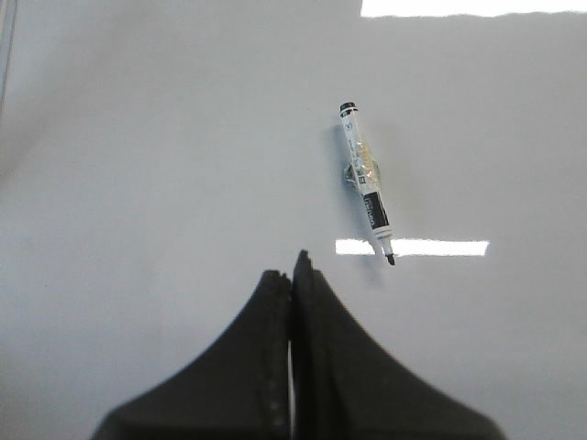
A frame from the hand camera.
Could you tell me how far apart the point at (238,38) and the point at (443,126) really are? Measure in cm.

Somewhere around 20.2 centimeters.

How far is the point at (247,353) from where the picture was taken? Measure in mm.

That's 78 millimeters.

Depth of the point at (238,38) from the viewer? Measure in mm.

About 417 millimeters.

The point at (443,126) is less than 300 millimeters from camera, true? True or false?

false

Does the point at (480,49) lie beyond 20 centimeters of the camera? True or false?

true

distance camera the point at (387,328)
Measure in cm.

Roughly 36.0 centimeters.

